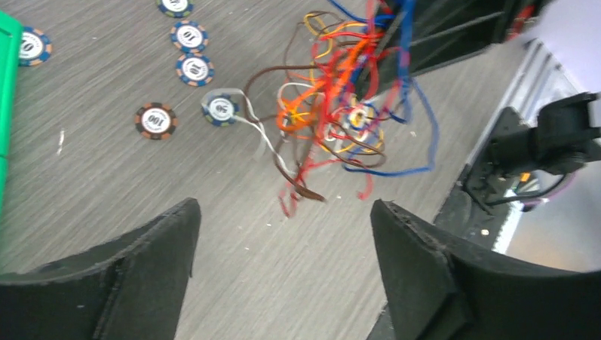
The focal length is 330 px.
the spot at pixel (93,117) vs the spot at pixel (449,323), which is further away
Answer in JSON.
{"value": "spot at pixel (93,117)"}
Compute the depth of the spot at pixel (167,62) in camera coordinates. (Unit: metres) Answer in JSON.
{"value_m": 0.351}
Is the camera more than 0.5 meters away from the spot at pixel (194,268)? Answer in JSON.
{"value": false}
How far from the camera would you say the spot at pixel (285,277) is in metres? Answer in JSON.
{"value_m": 0.353}
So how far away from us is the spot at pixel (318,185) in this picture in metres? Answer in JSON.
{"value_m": 0.393}
